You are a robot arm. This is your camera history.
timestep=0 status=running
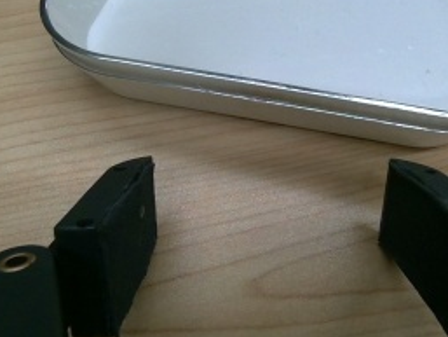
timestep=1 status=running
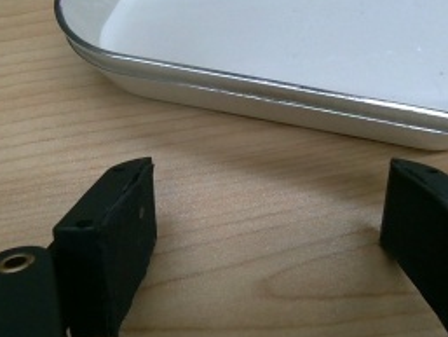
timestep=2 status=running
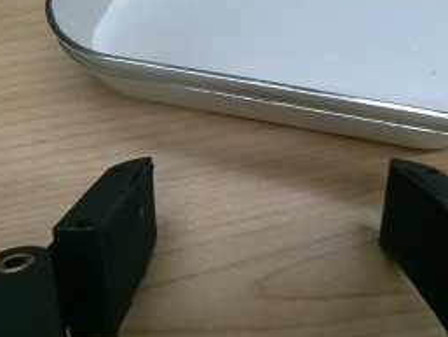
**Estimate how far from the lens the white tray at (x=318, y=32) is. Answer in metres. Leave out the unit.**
0.146

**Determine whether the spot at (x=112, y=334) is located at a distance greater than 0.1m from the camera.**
No.

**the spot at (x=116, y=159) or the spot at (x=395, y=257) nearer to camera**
spot at (x=395, y=257)

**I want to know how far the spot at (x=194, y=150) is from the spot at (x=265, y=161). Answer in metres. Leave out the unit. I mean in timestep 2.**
0.024

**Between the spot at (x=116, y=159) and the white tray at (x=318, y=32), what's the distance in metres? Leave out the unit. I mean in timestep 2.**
0.091

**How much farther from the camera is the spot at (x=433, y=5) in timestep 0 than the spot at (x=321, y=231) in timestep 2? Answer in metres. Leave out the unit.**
0.038

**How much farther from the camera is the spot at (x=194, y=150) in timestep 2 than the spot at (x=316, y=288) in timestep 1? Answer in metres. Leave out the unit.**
0.022

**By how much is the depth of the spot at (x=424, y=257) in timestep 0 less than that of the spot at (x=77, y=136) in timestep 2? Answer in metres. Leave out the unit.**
0.054

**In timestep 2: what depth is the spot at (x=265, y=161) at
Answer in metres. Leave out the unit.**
0.126

